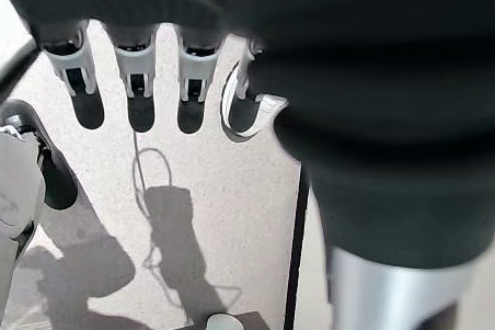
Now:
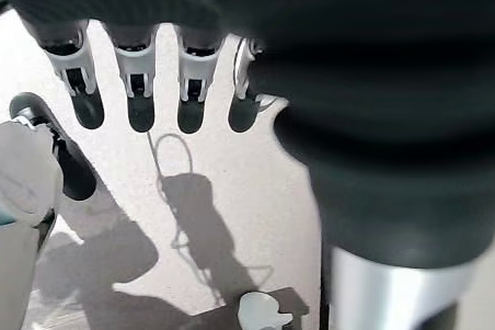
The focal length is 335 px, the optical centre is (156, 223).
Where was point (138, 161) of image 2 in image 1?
[120, 175]
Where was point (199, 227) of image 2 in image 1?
[175, 243]
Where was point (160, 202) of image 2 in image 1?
[138, 217]
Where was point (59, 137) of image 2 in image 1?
[45, 146]
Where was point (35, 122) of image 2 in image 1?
[23, 130]
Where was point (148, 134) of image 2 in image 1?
[132, 152]
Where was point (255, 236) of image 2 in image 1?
[226, 260]
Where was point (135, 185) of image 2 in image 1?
[115, 200]
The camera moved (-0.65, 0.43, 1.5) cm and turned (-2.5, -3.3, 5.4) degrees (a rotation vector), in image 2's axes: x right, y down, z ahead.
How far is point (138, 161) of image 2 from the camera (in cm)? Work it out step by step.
Match in image 1: (120, 175)
Lens distortion: small
With the camera's turn undone = (120, 175) rotated by (2.5, 3.3, -5.4) degrees = (134, 163)
Shift in x = 134 - 138 = -4 px, too small to triangulate
Depth ≈ 59.5 cm
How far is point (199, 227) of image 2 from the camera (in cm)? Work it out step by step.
Match in image 1: (175, 243)
Lens distortion: small
With the camera's turn undone = (175, 243) rotated by (2.5, 3.3, -5.4) degrees = (195, 226)
Shift in x = 195 - 199 = -4 px, too small to triangulate
Depth ≈ 63.3 cm
